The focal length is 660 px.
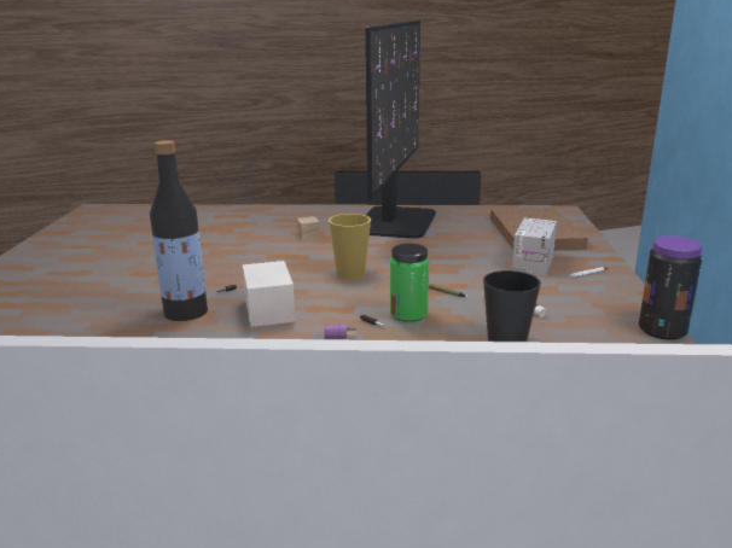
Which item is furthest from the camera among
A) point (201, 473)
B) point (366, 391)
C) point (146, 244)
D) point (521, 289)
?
point (146, 244)

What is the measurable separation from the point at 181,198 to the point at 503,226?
763 mm

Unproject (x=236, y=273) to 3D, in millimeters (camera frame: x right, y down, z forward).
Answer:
(-263, -1, 1341)

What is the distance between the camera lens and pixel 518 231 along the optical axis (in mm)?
1315

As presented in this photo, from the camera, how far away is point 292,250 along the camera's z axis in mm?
1462

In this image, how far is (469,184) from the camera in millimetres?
2808

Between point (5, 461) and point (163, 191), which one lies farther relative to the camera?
point (163, 191)

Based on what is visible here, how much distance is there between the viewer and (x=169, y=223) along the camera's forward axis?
1073mm

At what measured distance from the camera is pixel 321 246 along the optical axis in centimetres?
148.2

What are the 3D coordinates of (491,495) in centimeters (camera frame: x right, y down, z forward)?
(12.7, 22.5, 66.9)

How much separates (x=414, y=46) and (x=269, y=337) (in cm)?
92.9

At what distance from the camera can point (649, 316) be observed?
1055 mm

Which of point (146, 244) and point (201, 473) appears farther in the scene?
point (146, 244)

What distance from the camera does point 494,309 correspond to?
3.305 feet

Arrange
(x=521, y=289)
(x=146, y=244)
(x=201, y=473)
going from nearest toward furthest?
(x=201, y=473)
(x=521, y=289)
(x=146, y=244)

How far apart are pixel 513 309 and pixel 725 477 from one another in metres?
0.398

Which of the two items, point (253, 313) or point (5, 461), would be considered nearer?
point (5, 461)

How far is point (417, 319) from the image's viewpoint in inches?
44.10

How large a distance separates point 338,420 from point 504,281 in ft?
1.647

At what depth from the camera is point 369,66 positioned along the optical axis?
4.096 feet

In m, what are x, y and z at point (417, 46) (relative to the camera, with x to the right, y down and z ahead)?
(0.131, -0.582, 1.685)

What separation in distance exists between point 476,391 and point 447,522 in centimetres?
16.0

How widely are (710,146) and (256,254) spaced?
39.08 inches
